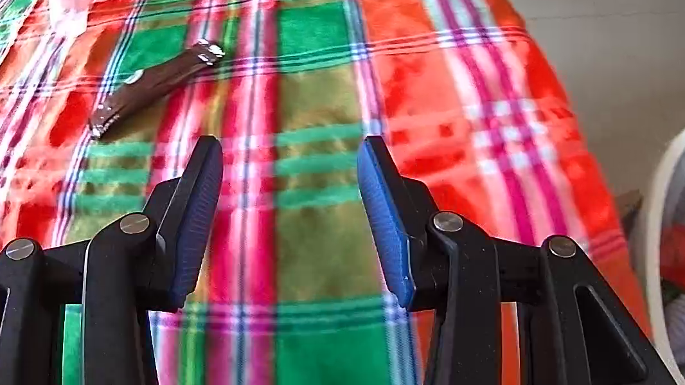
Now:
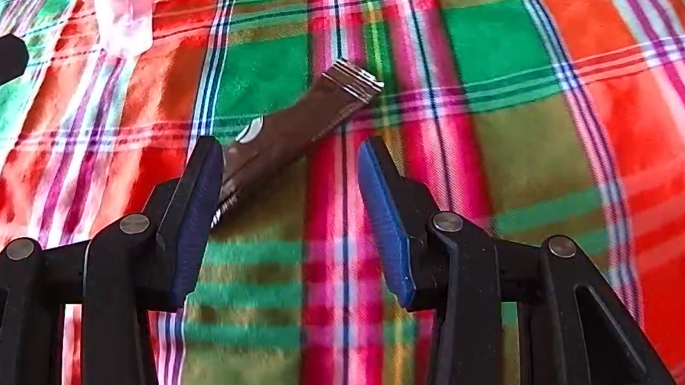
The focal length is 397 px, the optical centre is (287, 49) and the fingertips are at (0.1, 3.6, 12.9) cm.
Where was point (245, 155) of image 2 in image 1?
[128, 90]
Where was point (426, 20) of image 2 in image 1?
[266, 16]
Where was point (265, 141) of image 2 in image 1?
[142, 83]
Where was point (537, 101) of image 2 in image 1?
[331, 67]
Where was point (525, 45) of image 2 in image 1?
[334, 31]
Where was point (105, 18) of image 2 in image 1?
[55, 12]
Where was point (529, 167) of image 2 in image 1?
[312, 107]
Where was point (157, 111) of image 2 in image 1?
[82, 70]
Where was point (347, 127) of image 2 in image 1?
[196, 79]
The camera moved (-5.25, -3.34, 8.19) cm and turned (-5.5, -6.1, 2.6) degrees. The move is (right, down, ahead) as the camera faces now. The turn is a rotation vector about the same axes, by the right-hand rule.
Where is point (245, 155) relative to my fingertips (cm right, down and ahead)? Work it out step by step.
In image 1: (128, 90)
Lens distortion: small
With the camera's turn undone = (128, 90) rotated by (5.5, 6.1, -2.6) degrees = (177, 57)
Disparity in y = 57 - 155 = -98 px
Pixels from centre = 57 - 49 = 8 px
Depth = (focal length * move down - pixels from centre * move ahead) / disparity = (397 * (-3.34) - 8 * 8.19) / (-98) = (-1325.98 - 65.52) / (-98) = -1391.5 / (-98) = 14.2 cm
Right of the camera = (x - centre x) * depth / focal length = (245 - 287) * 14.2 / 397 = -1.5 cm
Down from the camera = (y - centre y) * depth / focal length = (155 - 49) * 14.2 / 397 = 3.8 cm
From the fingertips = (right, down, depth) - fingertips = (-1.5, 3.8, 14.2) - (0.1, 3.6, 12.9) = (-1.6, 0.2, 1.3) cm
Would the fingertips close on that exact spot? maybe
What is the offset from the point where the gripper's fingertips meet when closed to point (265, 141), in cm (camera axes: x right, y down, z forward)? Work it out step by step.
In image 1: (142, 83)
Lens distortion: small
With the camera's turn undone = (142, 83) rotated by (5.5, 6.1, -2.6) degrees = (190, 50)
Disparity in y = 50 - 141 = -91 px
Pixels from centre = 50 - 49 = 1 px
Depth = (focal length * move down - pixels from centre * move ahead) / disparity = (397 * (-3.34) - 1 * 8.19) / (-91) = (-1325.98 - 8.19) / (-91) = -1334.17 / (-91) = 14.7 cm
Right of the camera = (x - centre x) * depth / focal length = (265 - 287) * 14.7 / 397 = -0.8 cm
Down from the camera = (y - centre y) * depth / focal length = (141 - 49) * 14.7 / 397 = 3.4 cm
From the fingertips = (right, down, depth) - fingertips = (-0.8, 3.4, 14.7) - (0.1, 3.6, 12.9) = (-0.9, -0.2, 1.8) cm
Would the fingertips close on that exact spot? no
